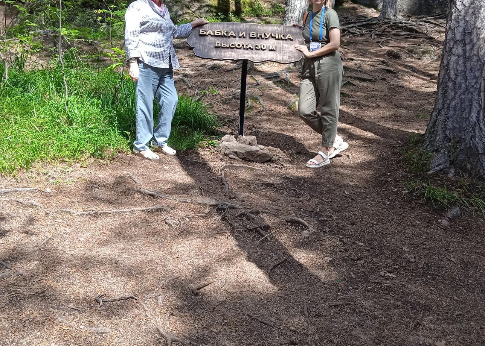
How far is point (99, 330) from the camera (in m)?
2.506
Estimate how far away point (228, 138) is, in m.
5.629
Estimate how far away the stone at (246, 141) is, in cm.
562.1
